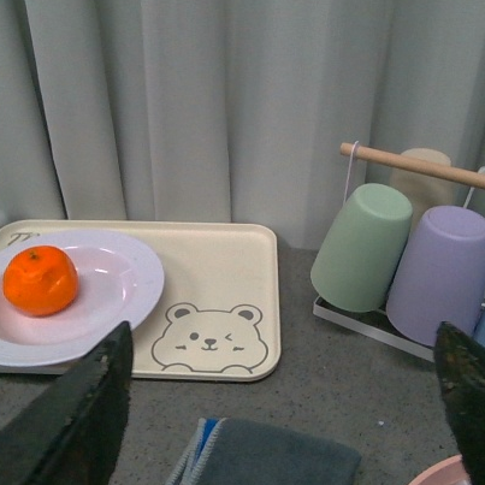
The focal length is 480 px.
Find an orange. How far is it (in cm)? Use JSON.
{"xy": [40, 279], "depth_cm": 49.3}
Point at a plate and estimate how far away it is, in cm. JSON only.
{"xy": [108, 293], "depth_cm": 55.2}
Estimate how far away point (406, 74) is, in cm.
55.2
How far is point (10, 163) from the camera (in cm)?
63.7
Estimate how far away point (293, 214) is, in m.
0.63
